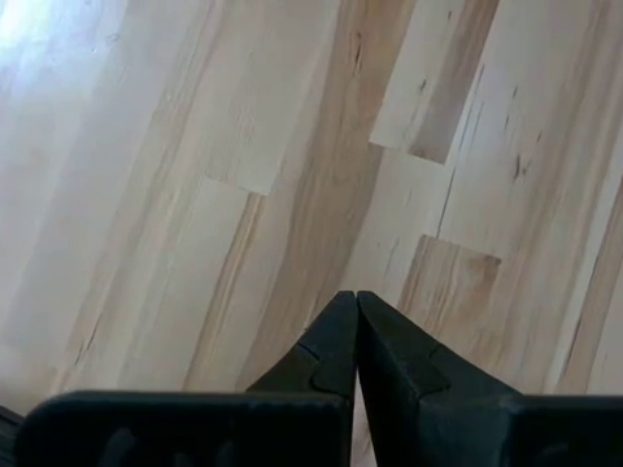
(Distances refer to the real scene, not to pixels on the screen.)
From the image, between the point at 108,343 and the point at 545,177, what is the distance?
0.266m

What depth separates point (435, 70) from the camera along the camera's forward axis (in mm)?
237

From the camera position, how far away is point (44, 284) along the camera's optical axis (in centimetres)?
26.2

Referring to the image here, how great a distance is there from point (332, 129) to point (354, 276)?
86 millimetres

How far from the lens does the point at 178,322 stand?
0.245m

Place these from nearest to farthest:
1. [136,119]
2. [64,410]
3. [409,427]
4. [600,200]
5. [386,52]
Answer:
[64,410] < [409,427] < [600,200] < [386,52] < [136,119]

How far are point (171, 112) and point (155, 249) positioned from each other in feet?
0.280

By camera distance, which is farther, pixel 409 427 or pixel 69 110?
pixel 69 110

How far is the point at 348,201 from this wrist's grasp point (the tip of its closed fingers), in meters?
0.134

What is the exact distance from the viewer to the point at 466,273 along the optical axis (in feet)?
0.728

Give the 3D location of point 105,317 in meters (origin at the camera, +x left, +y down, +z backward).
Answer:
(0.123, 0.050, -0.253)

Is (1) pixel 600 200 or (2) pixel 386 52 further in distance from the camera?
(2) pixel 386 52

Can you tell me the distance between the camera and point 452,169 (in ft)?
0.753

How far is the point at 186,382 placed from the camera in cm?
24.0

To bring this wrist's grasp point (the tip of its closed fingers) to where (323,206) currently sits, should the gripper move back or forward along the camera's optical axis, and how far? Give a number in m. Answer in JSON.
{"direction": "forward", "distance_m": 0.130}

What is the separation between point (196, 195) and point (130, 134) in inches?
2.38

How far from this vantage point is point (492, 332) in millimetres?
217

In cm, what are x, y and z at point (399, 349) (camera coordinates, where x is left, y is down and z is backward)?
(-1.5, 2.0, -7.2)

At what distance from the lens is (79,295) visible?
258 millimetres

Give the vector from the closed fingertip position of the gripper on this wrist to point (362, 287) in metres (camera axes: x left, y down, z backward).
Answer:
(-0.016, 0.009, -0.121)

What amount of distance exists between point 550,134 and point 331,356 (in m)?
0.212

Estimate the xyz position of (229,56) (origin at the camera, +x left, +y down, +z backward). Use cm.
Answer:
(5.0, -10.9, -25.9)

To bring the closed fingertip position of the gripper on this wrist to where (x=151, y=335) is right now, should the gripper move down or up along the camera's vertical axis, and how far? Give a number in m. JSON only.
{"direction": "down", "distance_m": 0.040}

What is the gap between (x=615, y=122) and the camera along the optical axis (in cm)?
21.8

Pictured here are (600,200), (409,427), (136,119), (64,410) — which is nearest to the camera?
(64,410)

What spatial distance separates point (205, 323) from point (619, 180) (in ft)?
0.779

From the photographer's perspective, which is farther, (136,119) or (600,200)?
(136,119)
